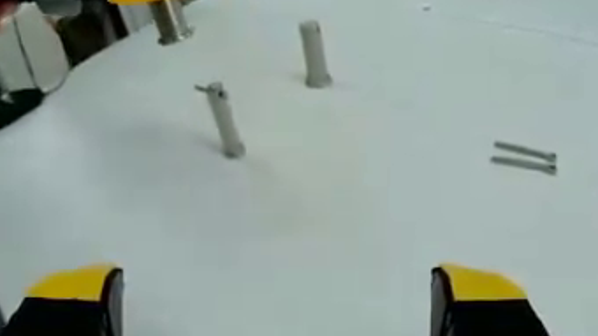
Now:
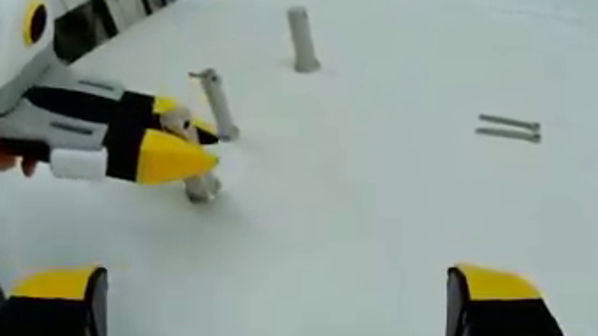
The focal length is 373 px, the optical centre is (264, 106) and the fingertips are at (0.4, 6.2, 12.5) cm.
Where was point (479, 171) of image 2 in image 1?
[489, 198]
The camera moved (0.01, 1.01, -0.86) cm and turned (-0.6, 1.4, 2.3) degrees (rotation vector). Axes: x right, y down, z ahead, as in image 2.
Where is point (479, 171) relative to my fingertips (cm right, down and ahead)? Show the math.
Match in image 1: (489, 198)
Lens distortion: too large to triangulate
Depth by eye ~ 21.9 cm
Right of the camera ~ 14.5 cm
Down from the camera ~ 4.3 cm
Offset = (right, down, depth) - fingertips = (14.5, 4.3, 21.9) - (0.4, 6.2, 12.5) = (14.1, -1.9, 9.4) cm
Would the fingertips close on that exact spot? no
